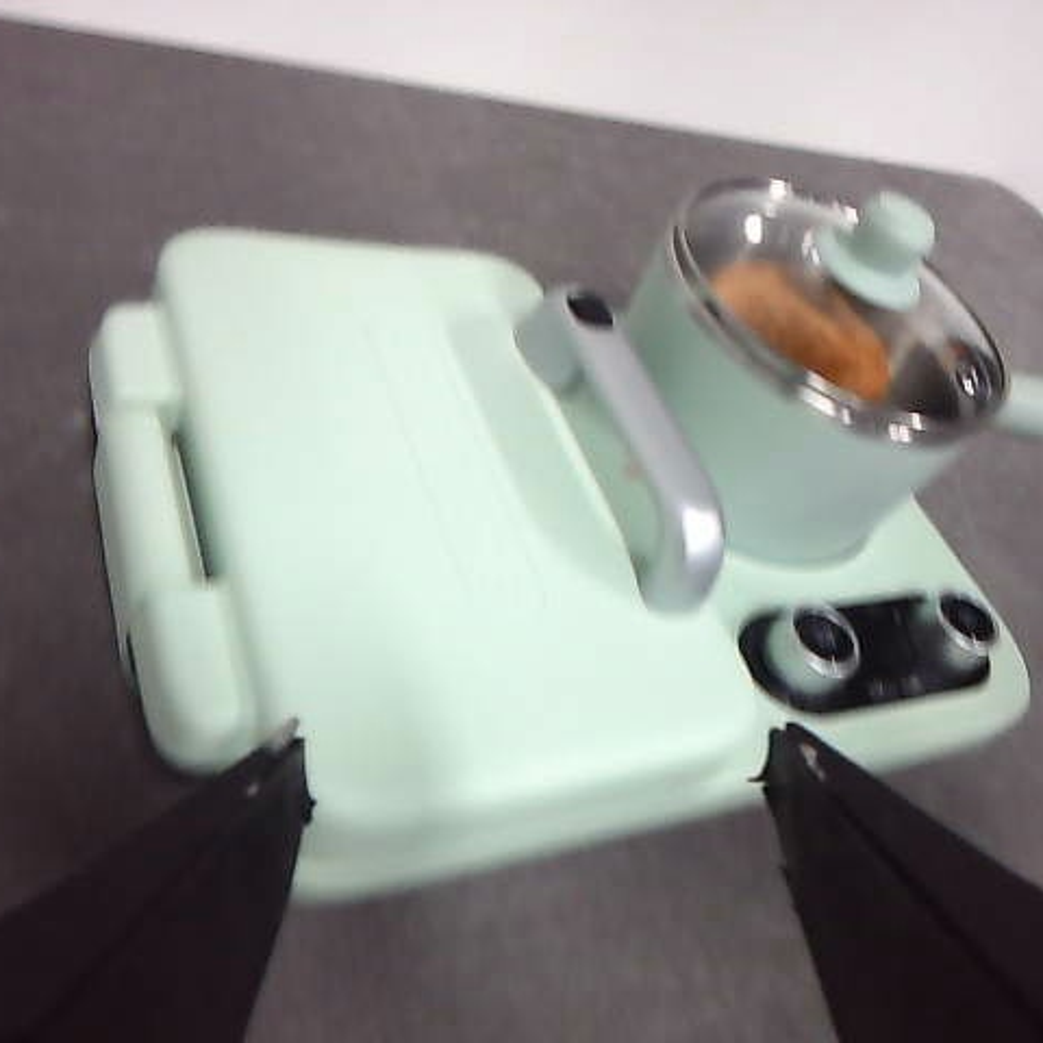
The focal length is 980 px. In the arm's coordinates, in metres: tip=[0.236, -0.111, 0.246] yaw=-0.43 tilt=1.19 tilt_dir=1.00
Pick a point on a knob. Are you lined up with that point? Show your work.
Knob: at (813, 642)
Spot straight below the gripper: below the picture
Error right in the picture: about 0.161 m
Error up in the picture: about 0.176 m
Picture right, in the arm's axes = (cos(yaw), sin(yaw)) = (cos(-0.43), sin(-0.43)) = (0.909, -0.417)
Picture up, in the arm's axes = (-sin(yaw), cos(yaw)) = (0.417, 0.909)
Move = error right * picture right + error up * picture up = 0.161 * (0.909, -0.417) + 0.176 * (0.417, 0.909) = (0.220, 0.093) m
Target = tip + move = (0.236, -0.111) + (0.220, 0.093) = (0.456, -0.018) m
Distance to move = sqrt(0.220^2 + 0.093^2) = 0.239 m
Lined up (within 0.02 m)? 0.239 >= 0.02, so no
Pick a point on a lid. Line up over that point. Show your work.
Lid: at (822, 292)
Spot straight below the gripper: below the picture
Error right in the picture: about 0.145 m
Error up in the picture: about 0.293 m
Picture right, in the arm's axes = (cos(yaw), sin(yaw)) = (cos(-0.43), sin(-0.43)) = (0.909, -0.417)
Picture up, in the arm's axes = (-sin(yaw), cos(yaw)) = (0.417, 0.909)
Move = error right * picture right + error up * picture up = 0.145 * (0.909, -0.417) + 0.293 * (0.417, 0.909) = (0.254, 0.206) m
Target = tip + move = (0.236, -0.111) + (0.254, 0.206) = (0.490, 0.095) m
Distance to move = sqrt(0.254^2 + 0.206^2) = 0.327 m
Lined up to begin with (within 0.02 m)? 0.327 >= 0.02, so no
